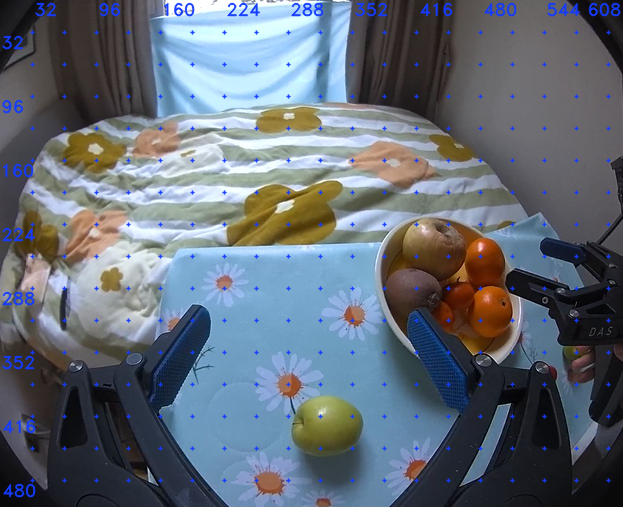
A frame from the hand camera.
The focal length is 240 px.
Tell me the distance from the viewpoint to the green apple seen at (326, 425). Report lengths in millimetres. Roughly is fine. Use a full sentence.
Measured from the camera, the green apple seen at (326, 425) is 139 millimetres away.
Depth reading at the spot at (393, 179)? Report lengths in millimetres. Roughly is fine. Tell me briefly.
The spot at (393, 179) is at a depth of 660 millimetres.
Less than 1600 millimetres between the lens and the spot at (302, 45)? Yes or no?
Yes.
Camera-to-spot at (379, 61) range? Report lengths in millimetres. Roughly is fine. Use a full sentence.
Seen from the camera, the spot at (379, 61) lies at a depth of 974 millimetres.
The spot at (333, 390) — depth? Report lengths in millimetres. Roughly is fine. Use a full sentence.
The distance between the lens and the spot at (333, 390) is 198 millimetres.
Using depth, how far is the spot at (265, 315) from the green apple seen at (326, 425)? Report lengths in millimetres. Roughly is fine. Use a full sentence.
A straight line from the spot at (265, 315) to the green apple seen at (326, 425) would be 130 millimetres long.
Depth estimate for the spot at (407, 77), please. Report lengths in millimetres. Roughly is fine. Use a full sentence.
Seen from the camera, the spot at (407, 77) lies at a depth of 1041 millimetres.
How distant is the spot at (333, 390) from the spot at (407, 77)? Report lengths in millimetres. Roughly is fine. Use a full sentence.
Going straight from the spot at (407, 77) to the spot at (333, 390) covers 1506 millimetres.
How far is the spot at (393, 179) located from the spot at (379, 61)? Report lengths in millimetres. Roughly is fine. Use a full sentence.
In the real scene, the spot at (393, 179) and the spot at (379, 61) are separated by 889 millimetres, point to point.
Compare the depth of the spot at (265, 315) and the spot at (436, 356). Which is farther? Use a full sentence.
Seen from the camera, of the spot at (265, 315) and the spot at (436, 356) the further one is the spot at (265, 315).
